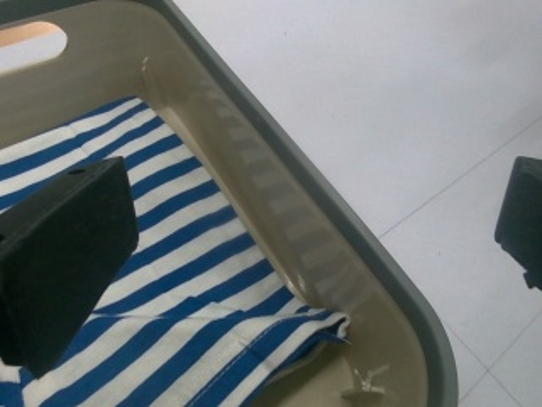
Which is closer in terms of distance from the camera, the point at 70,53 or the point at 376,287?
the point at 376,287

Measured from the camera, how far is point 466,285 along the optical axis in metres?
0.215

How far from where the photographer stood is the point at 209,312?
0.584 feet

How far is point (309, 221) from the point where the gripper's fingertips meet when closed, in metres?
0.055

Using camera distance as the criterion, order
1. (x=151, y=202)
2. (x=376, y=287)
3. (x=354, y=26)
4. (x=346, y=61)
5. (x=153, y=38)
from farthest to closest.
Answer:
1. (x=354, y=26)
2. (x=346, y=61)
3. (x=153, y=38)
4. (x=151, y=202)
5. (x=376, y=287)

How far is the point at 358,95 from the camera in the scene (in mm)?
294

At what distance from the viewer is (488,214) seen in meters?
0.241

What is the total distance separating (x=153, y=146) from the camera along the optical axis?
0.219 metres

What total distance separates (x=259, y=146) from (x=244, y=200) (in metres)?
0.058

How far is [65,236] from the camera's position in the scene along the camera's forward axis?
0.068m

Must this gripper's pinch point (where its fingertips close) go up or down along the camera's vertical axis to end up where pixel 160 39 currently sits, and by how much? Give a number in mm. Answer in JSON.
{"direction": "up", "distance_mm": 94}

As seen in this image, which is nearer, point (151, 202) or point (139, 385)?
point (139, 385)

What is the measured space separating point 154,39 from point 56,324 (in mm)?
204

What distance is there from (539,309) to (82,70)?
314mm

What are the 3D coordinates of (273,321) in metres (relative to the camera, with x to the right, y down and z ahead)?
(0.001, 0.050, 0.155)

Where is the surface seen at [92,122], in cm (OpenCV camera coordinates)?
(-11.2, -5.1, 23.7)

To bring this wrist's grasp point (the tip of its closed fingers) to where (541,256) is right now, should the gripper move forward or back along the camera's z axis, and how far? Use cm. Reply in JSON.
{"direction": "back", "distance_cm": 3.5}

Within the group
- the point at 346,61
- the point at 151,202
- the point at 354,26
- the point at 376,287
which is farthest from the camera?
the point at 354,26

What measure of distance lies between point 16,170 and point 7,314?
0.200 metres

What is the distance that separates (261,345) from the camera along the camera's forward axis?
0.150m

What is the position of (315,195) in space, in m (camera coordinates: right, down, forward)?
(0.018, -0.003, 0.147)

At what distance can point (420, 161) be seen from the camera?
0.262 m

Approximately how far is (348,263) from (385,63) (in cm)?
23.6

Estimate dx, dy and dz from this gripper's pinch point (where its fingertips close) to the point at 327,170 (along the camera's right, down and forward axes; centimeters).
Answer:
(2.9, -1.8, 14.7)

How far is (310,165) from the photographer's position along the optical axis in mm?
147

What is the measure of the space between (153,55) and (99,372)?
0.185 m

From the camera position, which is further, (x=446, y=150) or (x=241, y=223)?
(x=446, y=150)
